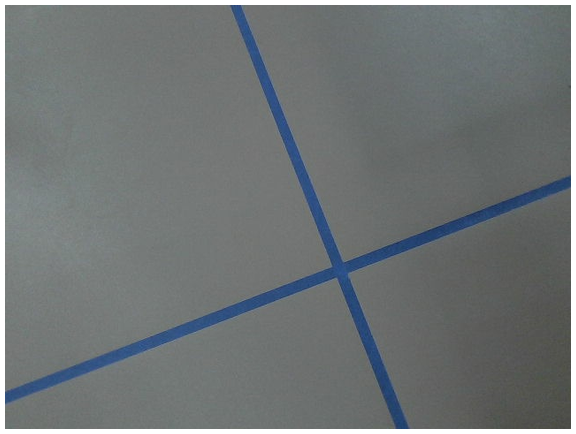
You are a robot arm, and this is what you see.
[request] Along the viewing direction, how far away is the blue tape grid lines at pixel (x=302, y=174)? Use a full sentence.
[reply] The camera is separated from the blue tape grid lines at pixel (x=302, y=174) by 15 in.
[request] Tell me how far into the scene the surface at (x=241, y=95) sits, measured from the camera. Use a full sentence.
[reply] As far as I can tell, the surface at (x=241, y=95) is 16 in from the camera.
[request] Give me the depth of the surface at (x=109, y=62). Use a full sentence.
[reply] From the lens, the surface at (x=109, y=62) is about 16 in away.
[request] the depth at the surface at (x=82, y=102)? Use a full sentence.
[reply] The surface at (x=82, y=102) has a depth from the camera of 16 in.
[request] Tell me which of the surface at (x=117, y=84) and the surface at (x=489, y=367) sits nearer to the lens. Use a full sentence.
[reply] Depth-wise, of the surface at (x=117, y=84) and the surface at (x=489, y=367), the nearer is the surface at (x=489, y=367).
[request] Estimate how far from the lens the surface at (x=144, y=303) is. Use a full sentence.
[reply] From the lens, the surface at (x=144, y=303) is about 15 in away.
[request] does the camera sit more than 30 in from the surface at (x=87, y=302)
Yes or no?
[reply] no
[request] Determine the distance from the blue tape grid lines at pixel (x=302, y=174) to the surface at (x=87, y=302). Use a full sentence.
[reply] The distance of the blue tape grid lines at pixel (x=302, y=174) from the surface at (x=87, y=302) is about 9 in.
